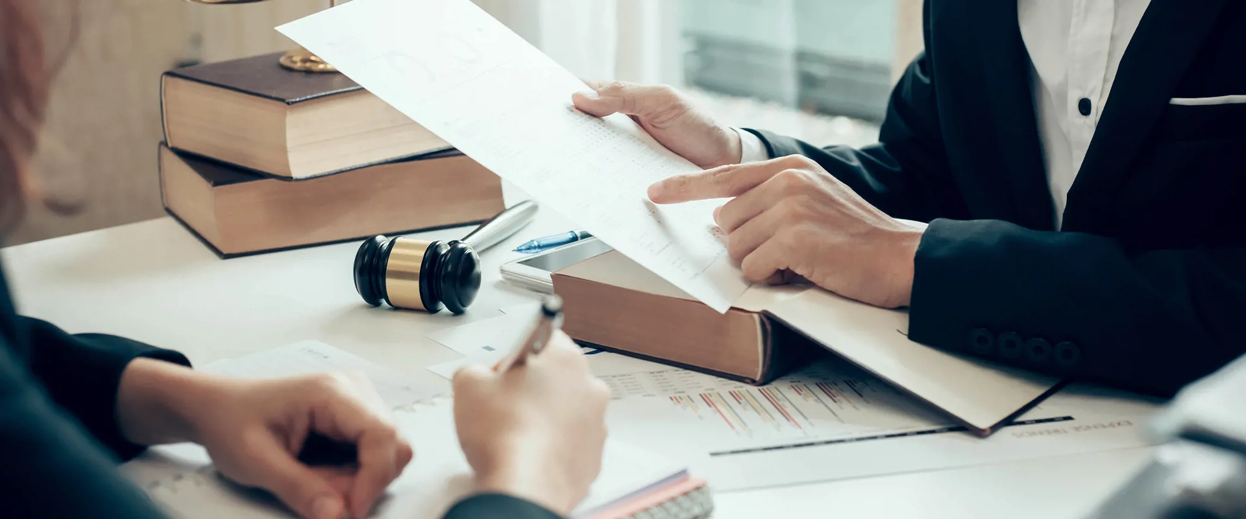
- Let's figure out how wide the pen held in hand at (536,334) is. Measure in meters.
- Maybe 0.010 meters.
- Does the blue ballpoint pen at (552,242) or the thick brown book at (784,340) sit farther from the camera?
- The blue ballpoint pen is further away.
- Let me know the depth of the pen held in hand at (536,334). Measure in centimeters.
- 73.5 centimeters from the camera.
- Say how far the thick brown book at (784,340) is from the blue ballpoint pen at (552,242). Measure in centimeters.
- About 29.0 centimeters, straight-line.
